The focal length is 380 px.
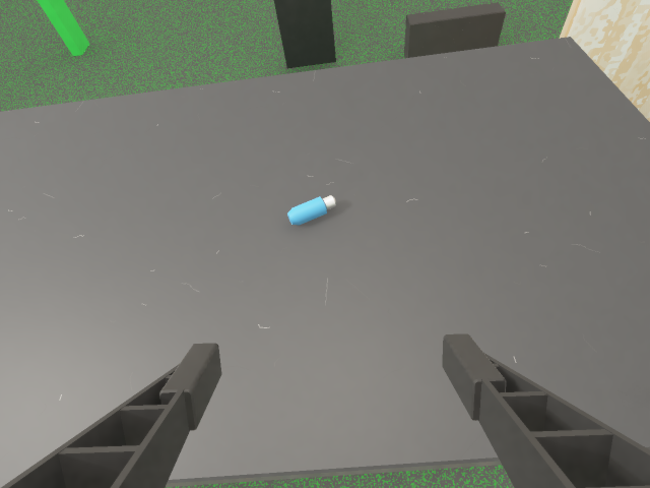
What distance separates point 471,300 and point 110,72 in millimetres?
2771

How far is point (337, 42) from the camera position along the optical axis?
229.3 centimetres

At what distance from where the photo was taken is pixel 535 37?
2082 millimetres

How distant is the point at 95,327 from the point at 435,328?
0.316 meters

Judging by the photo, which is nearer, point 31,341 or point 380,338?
point 380,338

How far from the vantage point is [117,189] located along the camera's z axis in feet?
1.564

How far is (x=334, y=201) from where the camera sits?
0.405 meters

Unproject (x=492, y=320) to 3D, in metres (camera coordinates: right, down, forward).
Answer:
(0.143, 0.066, 0.322)

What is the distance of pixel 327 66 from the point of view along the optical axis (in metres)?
2.138

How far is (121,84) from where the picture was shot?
2.273 metres

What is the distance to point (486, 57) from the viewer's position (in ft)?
1.846

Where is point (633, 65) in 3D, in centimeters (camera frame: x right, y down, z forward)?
(112.4, -65.0, 137.4)

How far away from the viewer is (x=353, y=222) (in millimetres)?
403

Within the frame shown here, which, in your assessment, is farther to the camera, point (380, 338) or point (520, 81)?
point (520, 81)

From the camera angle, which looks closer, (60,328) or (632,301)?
(632,301)

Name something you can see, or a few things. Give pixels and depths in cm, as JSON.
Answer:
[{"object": "plug", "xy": [311, 209], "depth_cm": 39.7}]

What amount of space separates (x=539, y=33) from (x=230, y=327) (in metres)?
2.512

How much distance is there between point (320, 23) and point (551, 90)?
179.8 cm
